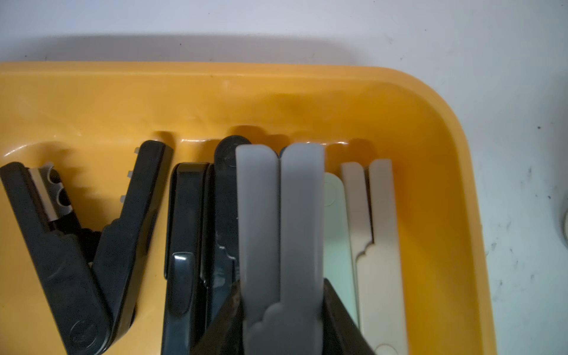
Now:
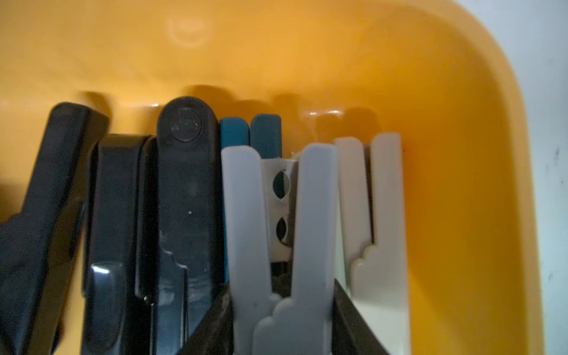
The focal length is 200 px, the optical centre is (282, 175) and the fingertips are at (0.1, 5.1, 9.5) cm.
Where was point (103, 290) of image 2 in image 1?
[180, 273]
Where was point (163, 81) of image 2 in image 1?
[215, 123]
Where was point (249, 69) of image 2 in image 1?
[279, 115]
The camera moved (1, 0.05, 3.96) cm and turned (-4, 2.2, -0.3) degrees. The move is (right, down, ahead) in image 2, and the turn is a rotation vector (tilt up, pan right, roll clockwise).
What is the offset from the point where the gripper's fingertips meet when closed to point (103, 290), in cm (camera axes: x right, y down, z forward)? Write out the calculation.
Same point in image 1: (180, 273)
Lens distortion: small
Corrected for the turn = (180, 273) rotated by (4, -2.2, 0.3) degrees = (173, 257)
Shift in x = 173 - 103 = 70 px
Pixels from centre = 173 - 282 = -109 px
Depth = (focal length * move right - pixels from centre * move ahead) / shift = (200 * 1 - (-109) * 3.96) / 70 = (200 - (-431.64)) / 70 = 631.64 / 70 = 9.0 cm
Right of the camera: about -8.1 cm
Down from the camera: about 4.9 cm
Offset = (right, down, depth) - fingertips = (-8.1, 4.9, 9.0) - (0.1, 5.1, 9.5) = (-8.2, -0.2, -0.5) cm
Would closing now pinch that exact spot? no
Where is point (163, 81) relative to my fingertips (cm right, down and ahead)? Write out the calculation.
Same point in image 1: (215, 123)
Lens distortion: small
Corrected for the turn = (215, 123) rotated by (4, -2.2, 0.3) degrees = (205, 107)
Shift in x = 205 - 163 = 42 px
Pixels from centre = 205 - 282 = -77 px
Depth = (focal length * move right - pixels from centre * move ahead) / shift = (200 * 1 - (-77) * 3.96) / 42 = (200 - (-304.92)) / 42 = 504.92 / 42 = 12.0 cm
Right of the camera: about -7.2 cm
Down from the camera: about -5.3 cm
Offset = (right, down, depth) - fingertips = (-7.2, -5.3, 12.0) - (0.1, 5.1, 9.5) = (-7.3, -10.4, 2.5) cm
Would closing now pinch that exact spot? no
